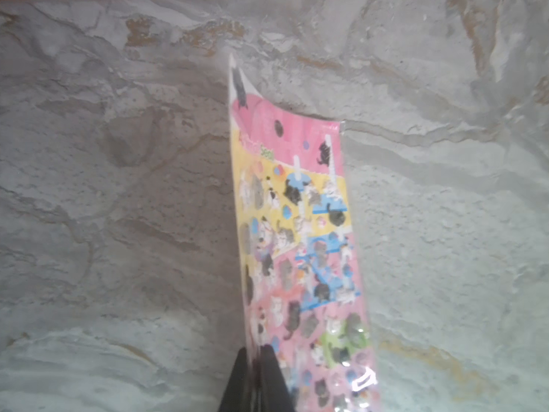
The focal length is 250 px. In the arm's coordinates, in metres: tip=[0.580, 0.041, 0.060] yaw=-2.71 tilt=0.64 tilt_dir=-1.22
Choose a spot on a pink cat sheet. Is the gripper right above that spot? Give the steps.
Pink cat sheet: at (303, 295)
Where the gripper would land: (256, 356)
Gap right in the image ≈ 0.025 m
Gap up in the image ≈ 0.017 m
Image right, in the arm's axes = (cos(yaw), sin(yaw)) = (cos(-2.71), sin(-2.71)) = (-0.908, -0.418)
Image up, in the arm's axes = (-sin(yaw), cos(yaw)) = (0.418, -0.908)
Move = gap right · image right + gap up · image up = 0.025 · (-0.908, -0.418) + 0.017 · (0.418, -0.908) = (-0.016, -0.026) m
Goal = tip + move = (0.580, 0.041) + (-0.016, -0.026) = (0.564, 0.015) m
Distance to move = √((-0.016)² + (-0.026)²) = 0.031 m
Lined up (within 0.02 m)? 0.031 ≥ 0.02, so no
